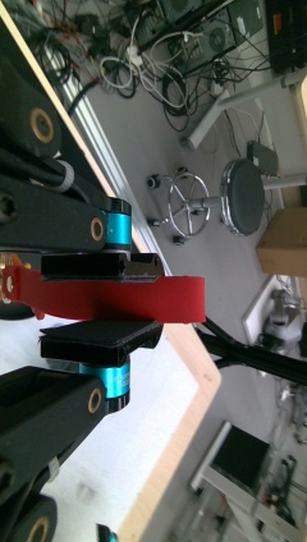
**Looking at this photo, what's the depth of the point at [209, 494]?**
1.876 m.

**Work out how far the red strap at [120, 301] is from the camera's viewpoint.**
0.101 m.

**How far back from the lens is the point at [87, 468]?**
0.468 m.

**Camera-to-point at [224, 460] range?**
1.887 m.

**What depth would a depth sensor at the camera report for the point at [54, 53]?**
0.979 m.

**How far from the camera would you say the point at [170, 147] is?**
1.420 m.

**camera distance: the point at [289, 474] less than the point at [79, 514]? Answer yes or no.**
No.

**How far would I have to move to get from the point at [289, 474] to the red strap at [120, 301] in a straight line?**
3.860 m.

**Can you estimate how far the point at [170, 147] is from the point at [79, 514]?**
1.431 m.

